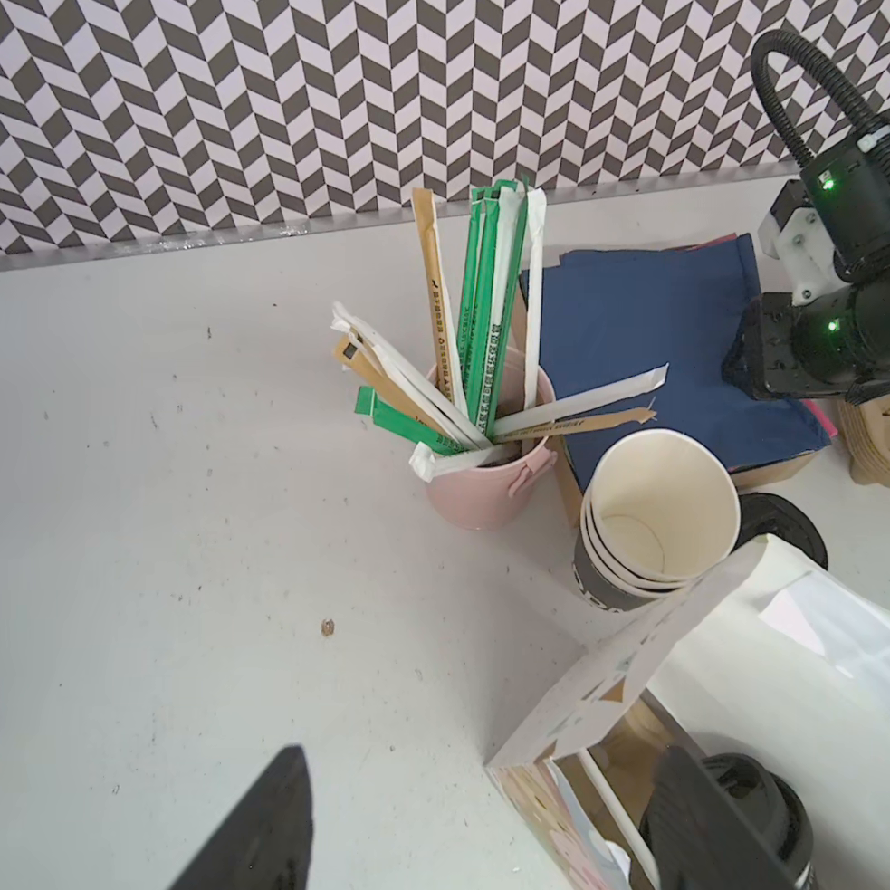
| sideways alignment to the pink mug at x=476, y=496 | 1.8 centimeters right. |
| remaining fingertip advance to the pink mug at x=476, y=496 | 30.7 centimeters. |
